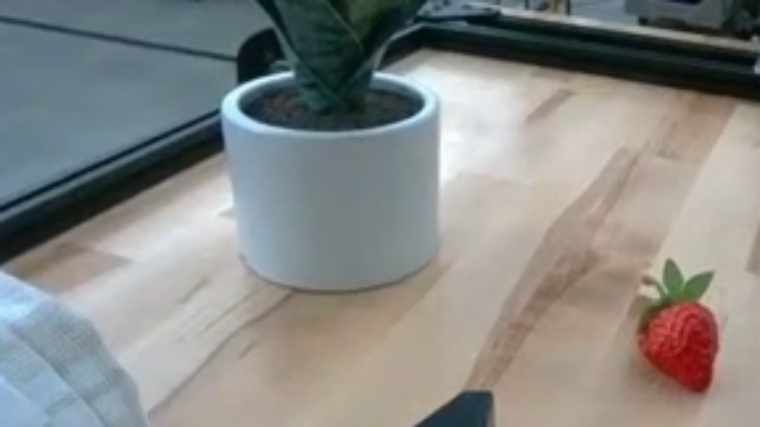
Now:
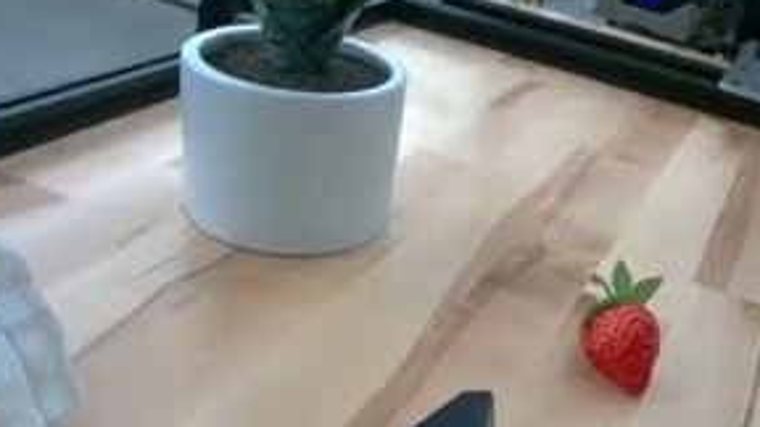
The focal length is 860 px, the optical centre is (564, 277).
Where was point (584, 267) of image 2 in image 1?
[636, 269]
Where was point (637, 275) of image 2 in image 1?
[688, 271]
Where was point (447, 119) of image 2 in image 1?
[486, 138]
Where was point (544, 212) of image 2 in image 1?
[591, 218]
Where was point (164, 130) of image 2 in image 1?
[215, 184]
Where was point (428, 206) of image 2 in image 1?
[476, 227]
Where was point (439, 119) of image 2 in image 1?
[478, 139]
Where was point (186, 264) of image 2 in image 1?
[247, 312]
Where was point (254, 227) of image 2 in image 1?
[309, 268]
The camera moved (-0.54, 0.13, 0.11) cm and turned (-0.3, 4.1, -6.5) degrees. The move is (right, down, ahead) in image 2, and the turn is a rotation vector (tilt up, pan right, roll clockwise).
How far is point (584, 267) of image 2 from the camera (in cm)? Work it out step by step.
Match in image 1: (636, 269)
Lens distortion: small
With the camera's turn undone = (636, 269) rotated by (0.3, -4.1, 6.5) degrees = (575, 269)
Shift in x = 575 − 584 = -9 px, too small to triangulate
Depth by eye ≈ 46.8 cm
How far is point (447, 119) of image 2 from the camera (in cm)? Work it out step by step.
Match in image 1: (486, 138)
Lens distortion: small
With the camera's turn undone = (486, 138) rotated by (0.3, -4.1, 6.5) degrees = (440, 121)
Shift in x = 440 − 447 = -7 px, too small to triangulate
Depth by eye ≈ 61.5 cm
